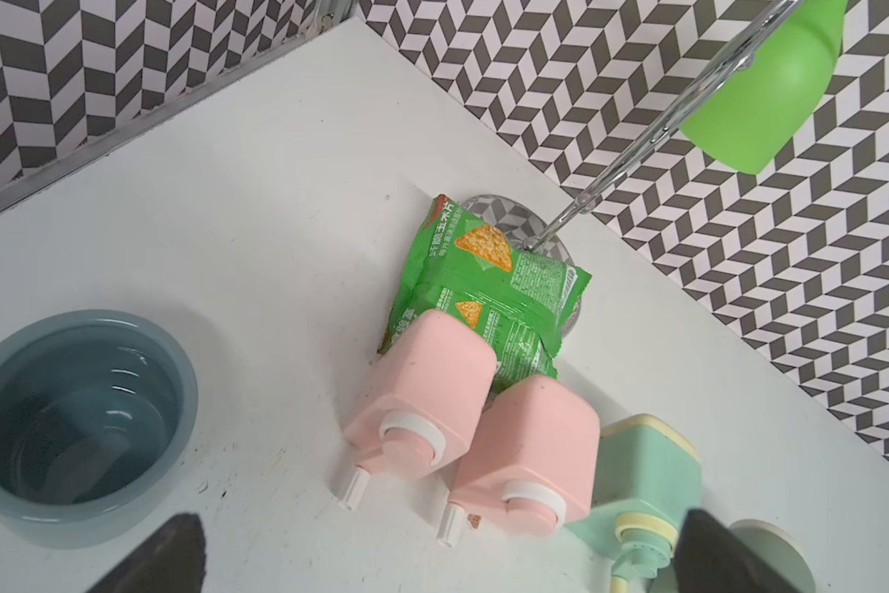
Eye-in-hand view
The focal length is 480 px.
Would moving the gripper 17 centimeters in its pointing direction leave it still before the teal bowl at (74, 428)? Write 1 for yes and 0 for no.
0
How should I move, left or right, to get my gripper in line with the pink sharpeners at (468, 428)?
right
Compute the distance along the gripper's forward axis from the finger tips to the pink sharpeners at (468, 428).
roughly 4.9 inches
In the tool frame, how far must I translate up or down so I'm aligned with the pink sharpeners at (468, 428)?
4.0 inches down
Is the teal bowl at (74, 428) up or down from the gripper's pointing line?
down
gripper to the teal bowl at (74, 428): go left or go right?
left
